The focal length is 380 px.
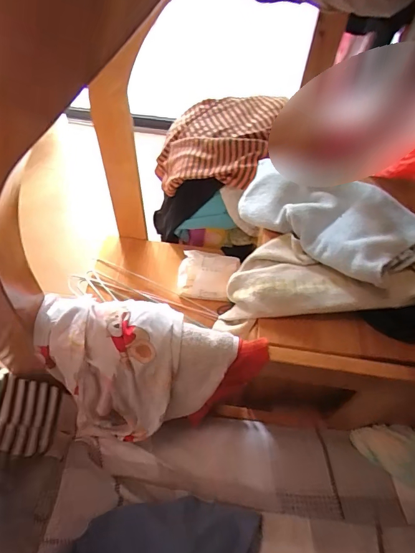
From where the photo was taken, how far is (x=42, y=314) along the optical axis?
47.8 centimetres

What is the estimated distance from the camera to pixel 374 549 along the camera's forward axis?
0.553m

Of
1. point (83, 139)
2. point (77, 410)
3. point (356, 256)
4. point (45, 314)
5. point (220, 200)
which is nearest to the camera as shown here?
point (45, 314)

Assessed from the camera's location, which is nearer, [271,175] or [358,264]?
[358,264]

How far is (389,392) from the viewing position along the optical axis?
1.763 ft

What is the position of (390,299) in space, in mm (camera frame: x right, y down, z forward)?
(253, 32, 528)

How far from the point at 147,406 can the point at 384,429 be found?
1.299 ft

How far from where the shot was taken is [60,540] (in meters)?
0.531

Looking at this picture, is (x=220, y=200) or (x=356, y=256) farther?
(x=220, y=200)

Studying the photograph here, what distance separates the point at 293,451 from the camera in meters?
0.637

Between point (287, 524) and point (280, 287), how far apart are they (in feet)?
1.150

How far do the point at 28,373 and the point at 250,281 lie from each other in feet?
1.256

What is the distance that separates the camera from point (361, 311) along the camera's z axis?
0.531 meters

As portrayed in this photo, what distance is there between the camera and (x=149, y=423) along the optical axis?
1.796 feet

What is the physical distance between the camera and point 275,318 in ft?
1.791

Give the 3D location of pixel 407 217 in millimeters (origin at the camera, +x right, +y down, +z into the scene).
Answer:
(317, -94, 606)

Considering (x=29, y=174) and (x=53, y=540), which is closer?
(x=53, y=540)

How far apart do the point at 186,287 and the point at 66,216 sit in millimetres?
773

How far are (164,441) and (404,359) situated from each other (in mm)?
385

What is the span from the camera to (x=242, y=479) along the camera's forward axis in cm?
59.9

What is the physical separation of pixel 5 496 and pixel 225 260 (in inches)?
23.02

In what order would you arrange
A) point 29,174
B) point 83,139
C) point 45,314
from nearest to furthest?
point 45,314, point 29,174, point 83,139

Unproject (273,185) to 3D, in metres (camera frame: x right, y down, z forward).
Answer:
(0.115, -0.159, 0.666)
